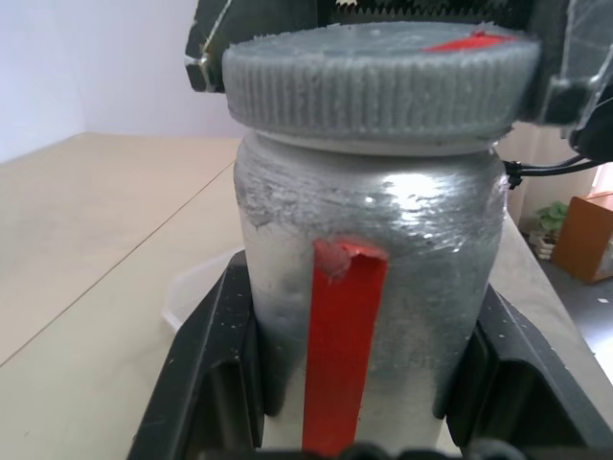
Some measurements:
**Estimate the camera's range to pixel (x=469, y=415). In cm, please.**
About 6.7 cm from the camera.

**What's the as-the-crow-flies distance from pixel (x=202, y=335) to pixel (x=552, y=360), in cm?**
Approximately 5.7 cm.

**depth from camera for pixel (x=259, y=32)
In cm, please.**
About 6.7 cm from the camera.

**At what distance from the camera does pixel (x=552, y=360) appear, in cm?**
6.0 cm.

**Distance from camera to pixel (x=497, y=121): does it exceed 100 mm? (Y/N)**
N

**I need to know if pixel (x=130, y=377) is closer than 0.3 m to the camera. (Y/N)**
Y

